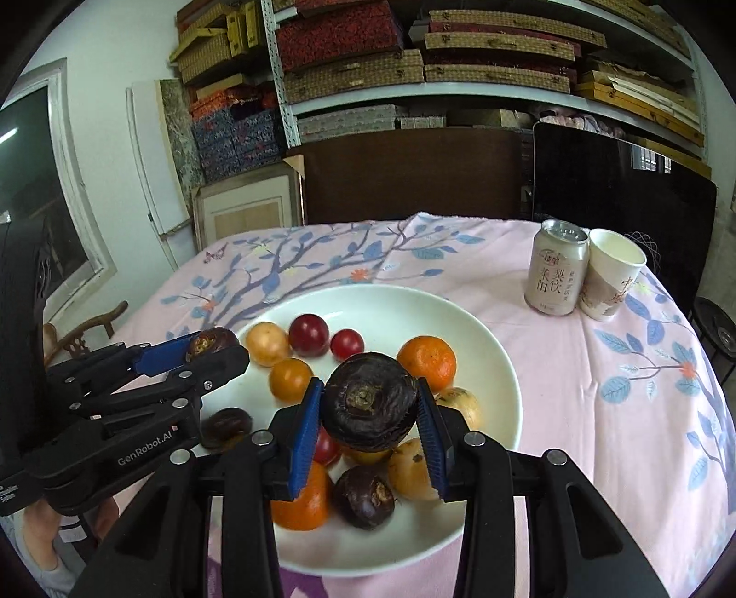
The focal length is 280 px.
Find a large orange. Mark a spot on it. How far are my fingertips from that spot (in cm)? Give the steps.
Where the fingertips would meet: at (372, 392), depth ~ 12.9 cm
Large orange: at (425, 356), depth ~ 19.5 cm
Forward = object depth - fingertip depth = 19.5 - 12.9 = 6.6 cm
Right of the fingertips ~ 3.8 cm
Down from the fingertips ~ -0.7 cm
Distance = sqrt(forward**2 + right**2 + down**2) = sqrt(6.6**2 + 3.8**2 + (-0.7)**2) = 7.6 cm
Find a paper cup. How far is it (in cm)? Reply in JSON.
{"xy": [604, 297], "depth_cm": 22.1}
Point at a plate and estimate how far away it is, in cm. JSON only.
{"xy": [387, 314], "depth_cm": 27.6}
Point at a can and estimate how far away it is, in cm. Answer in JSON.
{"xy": [558, 264], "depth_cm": 22.8}
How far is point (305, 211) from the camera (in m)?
1.059
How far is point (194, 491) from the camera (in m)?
0.053
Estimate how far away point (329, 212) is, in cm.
107.0
